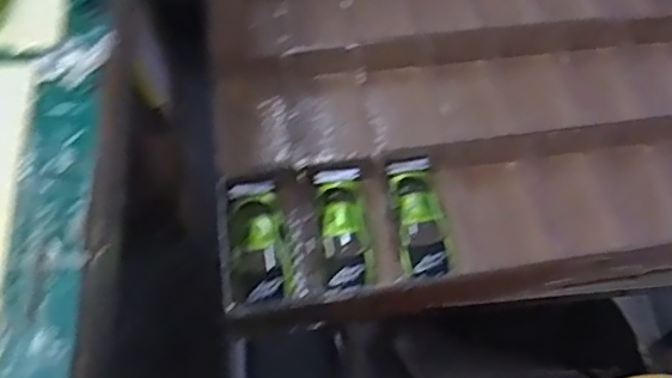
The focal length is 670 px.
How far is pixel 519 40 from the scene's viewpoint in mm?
773

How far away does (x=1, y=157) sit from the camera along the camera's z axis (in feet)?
1.267

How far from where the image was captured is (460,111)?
2.545 feet

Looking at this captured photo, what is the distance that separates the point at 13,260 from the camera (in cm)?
35.7

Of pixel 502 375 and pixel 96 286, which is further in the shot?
pixel 502 375

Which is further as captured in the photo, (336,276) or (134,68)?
(134,68)

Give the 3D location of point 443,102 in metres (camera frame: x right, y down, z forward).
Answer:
(0.127, -0.102, 0.778)

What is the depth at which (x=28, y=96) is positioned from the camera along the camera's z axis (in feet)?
1.330

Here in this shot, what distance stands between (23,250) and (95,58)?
0.126 meters

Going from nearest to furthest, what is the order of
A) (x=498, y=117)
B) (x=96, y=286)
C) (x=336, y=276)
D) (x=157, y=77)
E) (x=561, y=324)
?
(x=96, y=286) → (x=336, y=276) → (x=498, y=117) → (x=561, y=324) → (x=157, y=77)

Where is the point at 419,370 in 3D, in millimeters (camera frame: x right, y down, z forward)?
(121, 263, 951)

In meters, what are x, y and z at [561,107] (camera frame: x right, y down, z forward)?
(0.272, -0.099, 0.781)

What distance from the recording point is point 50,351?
33.4 centimetres

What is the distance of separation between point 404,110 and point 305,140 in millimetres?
121

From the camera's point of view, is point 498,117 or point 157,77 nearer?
point 498,117

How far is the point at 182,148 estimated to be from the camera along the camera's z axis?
1.070 meters

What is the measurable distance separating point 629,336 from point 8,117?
2.767ft

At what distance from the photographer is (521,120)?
2.538ft

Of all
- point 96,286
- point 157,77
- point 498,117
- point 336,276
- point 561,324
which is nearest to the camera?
point 96,286

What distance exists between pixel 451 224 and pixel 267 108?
0.894 ft

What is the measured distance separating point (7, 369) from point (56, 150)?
0.121 m

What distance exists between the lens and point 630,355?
92.3 centimetres

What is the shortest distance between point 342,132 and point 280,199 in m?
0.143
